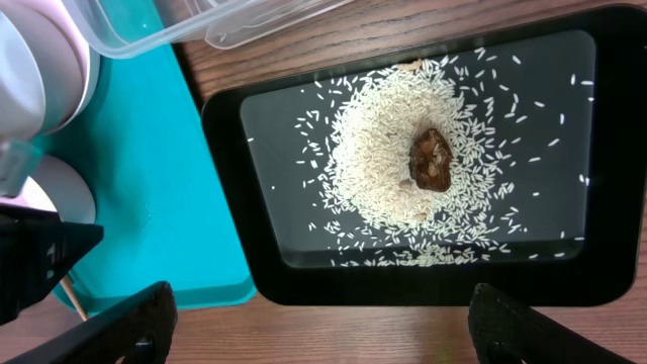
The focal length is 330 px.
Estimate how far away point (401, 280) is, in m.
0.28
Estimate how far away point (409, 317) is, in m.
0.31
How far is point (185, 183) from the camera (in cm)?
31.3
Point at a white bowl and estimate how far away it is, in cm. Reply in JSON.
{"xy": [53, 52], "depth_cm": 25.4}
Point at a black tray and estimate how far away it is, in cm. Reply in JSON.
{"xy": [587, 278], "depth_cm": 23.6}
